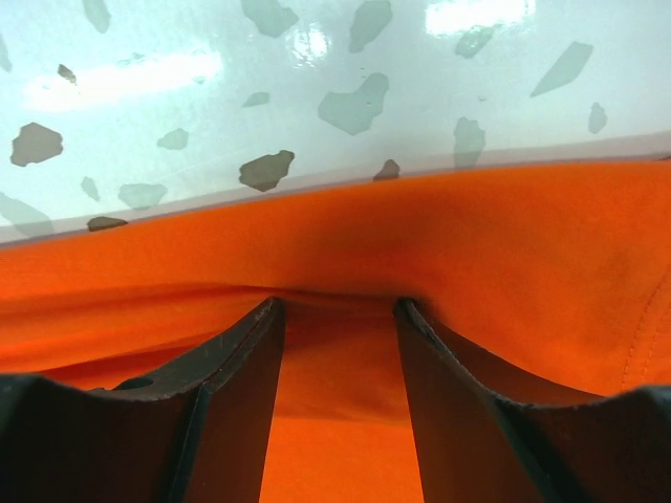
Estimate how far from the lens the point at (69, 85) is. About 12.5 cm.
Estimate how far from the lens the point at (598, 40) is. About 11.2 cm.
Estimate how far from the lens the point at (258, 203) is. About 13.2 cm.
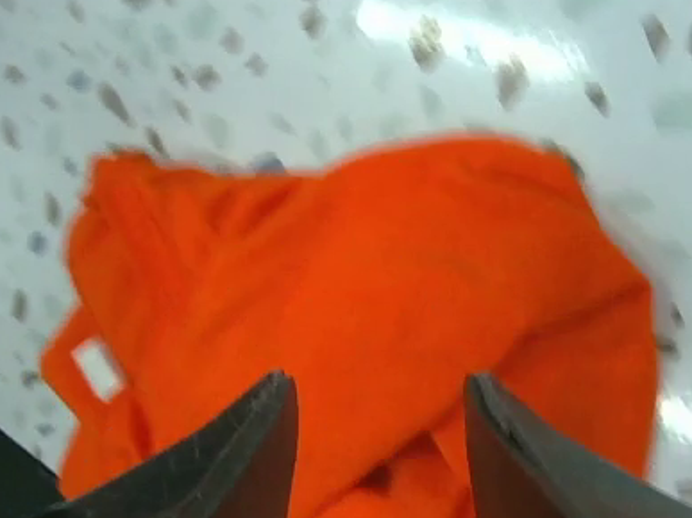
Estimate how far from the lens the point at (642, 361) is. About 24.3 cm.
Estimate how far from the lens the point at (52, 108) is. About 43.0 cm.
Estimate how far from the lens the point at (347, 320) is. About 27.2 cm.
